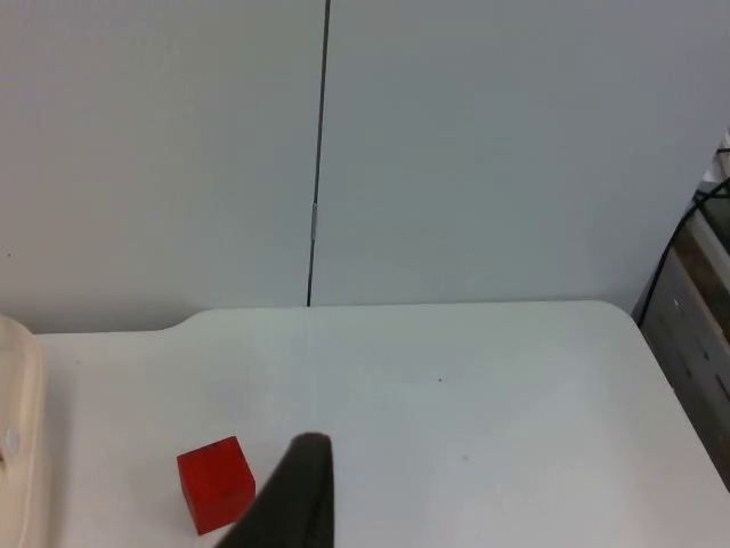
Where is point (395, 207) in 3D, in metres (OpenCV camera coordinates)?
(0.031, -0.085, 0.676)

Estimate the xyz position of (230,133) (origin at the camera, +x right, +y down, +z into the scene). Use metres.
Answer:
(-0.113, -0.137, 0.593)

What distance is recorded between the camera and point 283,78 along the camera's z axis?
1.845 ft

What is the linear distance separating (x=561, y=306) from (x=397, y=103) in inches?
13.34

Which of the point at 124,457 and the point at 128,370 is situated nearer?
the point at 124,457

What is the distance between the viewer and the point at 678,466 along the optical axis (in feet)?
2.150

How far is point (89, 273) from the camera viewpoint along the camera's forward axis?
68.9 centimetres

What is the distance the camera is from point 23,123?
22.26 inches

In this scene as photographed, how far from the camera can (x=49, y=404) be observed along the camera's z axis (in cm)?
63.7

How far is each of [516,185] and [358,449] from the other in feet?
0.964

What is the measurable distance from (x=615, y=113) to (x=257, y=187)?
1.086 ft

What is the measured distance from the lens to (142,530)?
0.559 meters

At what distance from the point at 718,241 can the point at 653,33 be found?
427mm

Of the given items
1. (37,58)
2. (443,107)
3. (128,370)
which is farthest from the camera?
(128,370)

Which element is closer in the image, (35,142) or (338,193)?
(35,142)

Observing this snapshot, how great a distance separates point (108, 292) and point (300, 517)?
67.6 cm

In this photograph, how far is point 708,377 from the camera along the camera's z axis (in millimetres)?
968

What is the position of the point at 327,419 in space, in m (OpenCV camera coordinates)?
(-0.034, 0.118, 0.654)

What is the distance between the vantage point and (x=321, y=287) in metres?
0.743

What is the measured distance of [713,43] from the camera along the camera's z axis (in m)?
0.595

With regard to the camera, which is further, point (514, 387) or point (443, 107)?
point (514, 387)

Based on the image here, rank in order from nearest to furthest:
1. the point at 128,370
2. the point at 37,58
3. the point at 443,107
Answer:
the point at 37,58 → the point at 443,107 → the point at 128,370

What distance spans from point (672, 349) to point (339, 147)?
2.264 feet
